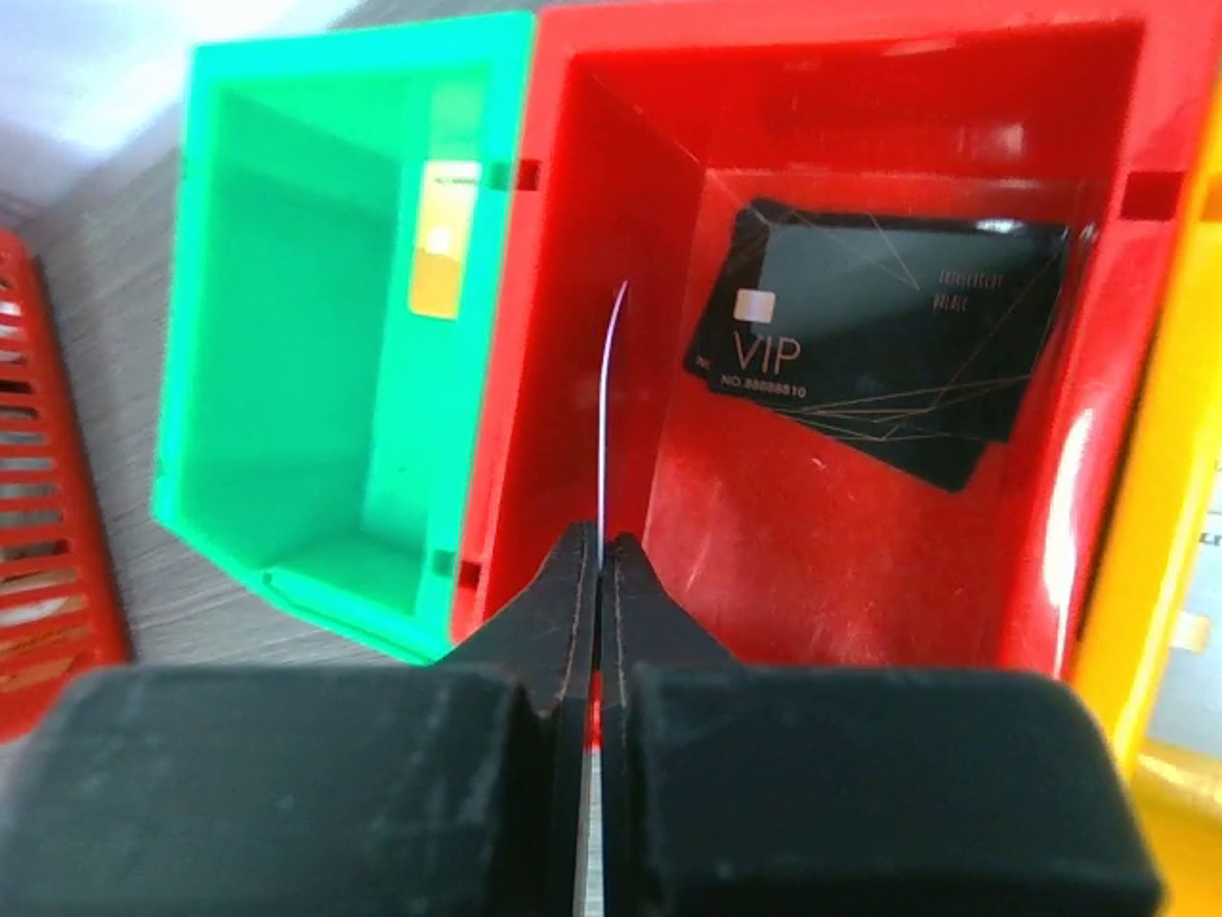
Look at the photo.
<question>Which way should a virtual pan shift the view, right or left, so that the green bin seen at x=287, y=381 drifts toward the edge?</question>
<answer>right</answer>
<question>Measuring sideways from the green bin seen at x=287, y=381, which edge of the frame, left or right, could a ruler reach in the shortest distance?</question>
<answer>left</answer>
<question>To place a cup beside the credit card seen at x=602, y=440 on the side away from the black VIP cards seen at x=869, y=344, should it go right or left of the credit card seen at x=602, y=440 in the image?</question>
<answer>left</answer>
<question>With x increasing rightward in the image, would sorting the list [the black VIP cards seen at x=869, y=344, the credit card seen at x=602, y=440] by descending x leave it unchanged?</question>
<answer>yes</answer>
<question>Is the part of the red bin seen at x=841, y=575 lost if only the left half of the frame is kept?</question>
<answer>yes</answer>
